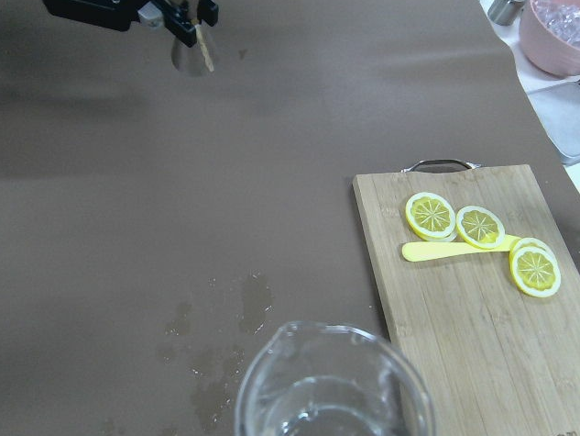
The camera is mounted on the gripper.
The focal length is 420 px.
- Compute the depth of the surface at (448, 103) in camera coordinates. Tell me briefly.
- Close to 60 centimetres.
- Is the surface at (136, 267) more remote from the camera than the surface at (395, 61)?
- No
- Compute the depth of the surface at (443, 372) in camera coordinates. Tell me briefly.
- It's 41 centimetres away.
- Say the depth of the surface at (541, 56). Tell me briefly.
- That's 77 centimetres.
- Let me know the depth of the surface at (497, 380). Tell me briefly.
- It's about 42 centimetres away.
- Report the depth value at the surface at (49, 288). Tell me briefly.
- Maybe 41 centimetres.
